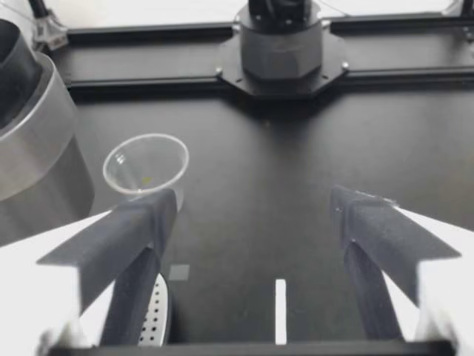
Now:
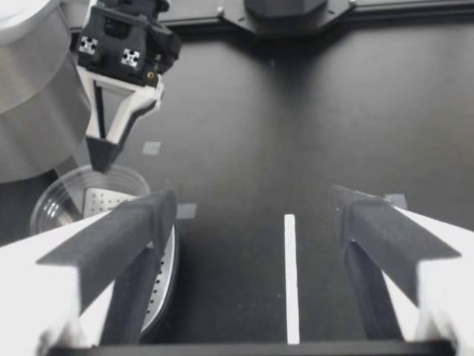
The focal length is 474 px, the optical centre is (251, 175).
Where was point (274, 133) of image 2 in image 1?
[267, 194]
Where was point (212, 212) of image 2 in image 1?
[204, 274]
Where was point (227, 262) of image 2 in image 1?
[217, 327]
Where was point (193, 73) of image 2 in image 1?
[190, 131]
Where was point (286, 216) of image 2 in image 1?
[277, 280]
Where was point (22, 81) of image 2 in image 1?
[30, 166]
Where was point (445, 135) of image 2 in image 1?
[433, 202]
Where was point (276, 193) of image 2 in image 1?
[268, 257]
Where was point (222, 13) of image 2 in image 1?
[221, 74]
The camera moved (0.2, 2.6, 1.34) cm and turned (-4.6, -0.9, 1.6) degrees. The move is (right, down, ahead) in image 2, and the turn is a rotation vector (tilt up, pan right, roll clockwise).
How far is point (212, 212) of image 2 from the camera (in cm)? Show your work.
Match in image 1: (204, 274)
Lens distortion: small
With the camera's turn undone = (204, 274) rotated by (4.6, 0.9, -1.6) degrees = (214, 236)
Shift in y = 236 - 212 = 24 px
Pixels from centre = 236 - 175 = 61 px
Depth = (focal length · move down - pixels from centre · move ahead) / shift = (474 · 2.6 - 61 · 1.34) / 24 = (1232.4 - 81.74) / 24 = 1150.66 / 24 = 47.9 cm
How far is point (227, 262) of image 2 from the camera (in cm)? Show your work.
Match in image 1: (217, 327)
Lens distortion: small
With the camera's turn undone = (217, 327) rotated by (4.6, 0.9, -1.6) degrees = (229, 287)
Shift in y = 287 - 262 = 25 px
Pixels from centre = 287 - 175 = 112 px
Depth = (focal length · move down - pixels from centre · move ahead) / shift = (474 · 2.6 - 112 · 1.34) / 25 = (1232.4 - 150.08) / 25 = 1082.32 / 25 = 43.3 cm
